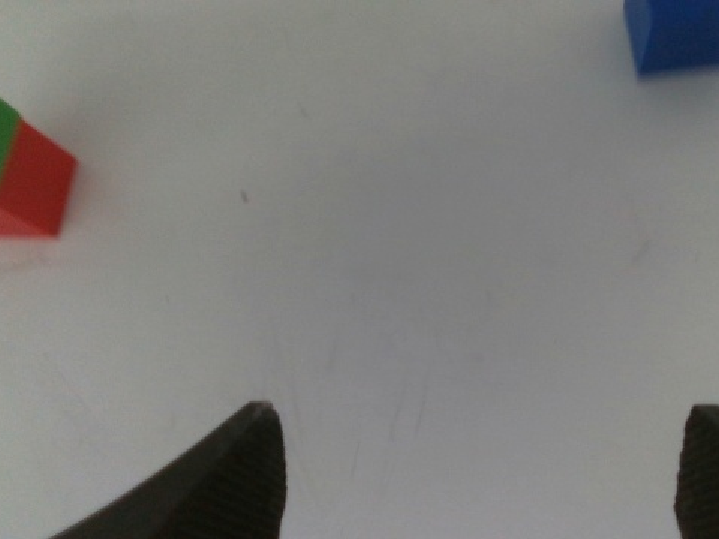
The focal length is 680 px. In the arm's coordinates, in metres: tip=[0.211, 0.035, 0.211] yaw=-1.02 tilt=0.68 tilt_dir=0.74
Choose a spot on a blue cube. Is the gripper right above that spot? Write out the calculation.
Blue cube: pixel (689, 35)
Going straight down, the gripper lands at: (527, 473)
Offset right in the image ≈ 0.087 m
Offset up in the image ≈ 0.211 m
Image right, in the arm's axes = (cos(yaw), sin(yaw)) = (cos(-1.02), sin(-1.02)) = (0.523, -0.852)
Image up, in the arm's axes = (-sin(yaw), cos(yaw)) = (0.852, 0.523)
Move = offset right × image right + offset up × image up = 0.087 × (0.523, -0.852) + 0.211 × (0.852, 0.523) = (0.225, 0.036) m
New position = tip + move = (0.211, 0.035) + (0.225, 0.036) = (0.436, 0.071) m
Length of the move = √(0.225² + 0.036²) = 0.228 m
Lined up (within 0.02 m)? 0.228 ≥ 0.02, so no
